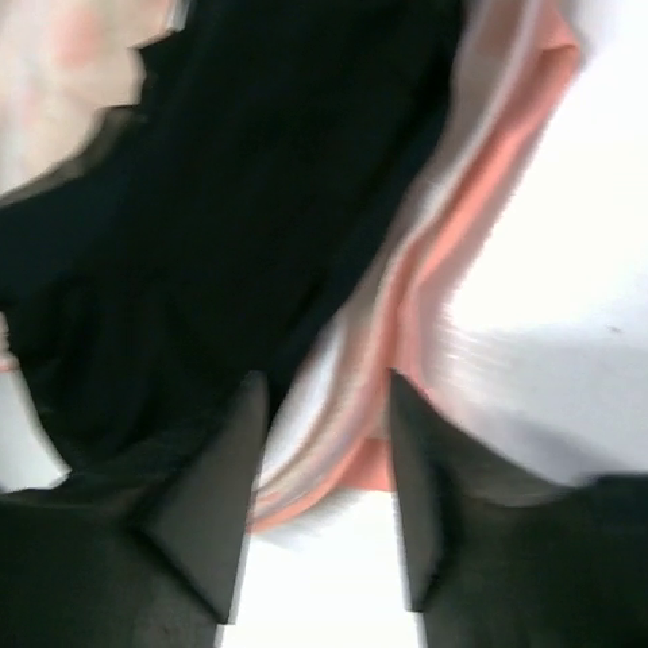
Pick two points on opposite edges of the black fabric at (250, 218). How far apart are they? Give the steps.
True size ≈ 11.7 cm
Edges: (138, 108), (338, 305)
Size in the image = √((338 − 138)² + (305 − 108)²) = 281 px
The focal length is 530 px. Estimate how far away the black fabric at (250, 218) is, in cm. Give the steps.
Depth = focal length × true size ÷ size in the image = 530 × 11.7 ÷ 281 = 22.1 cm
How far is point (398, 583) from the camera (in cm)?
20.9
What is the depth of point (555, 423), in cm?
18.4
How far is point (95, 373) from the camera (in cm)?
22.6
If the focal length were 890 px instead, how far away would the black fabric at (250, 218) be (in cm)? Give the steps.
Depth = focal length × true size ÷ size in the image = 890 × 11.7 ÷ 281 = 37.1 cm
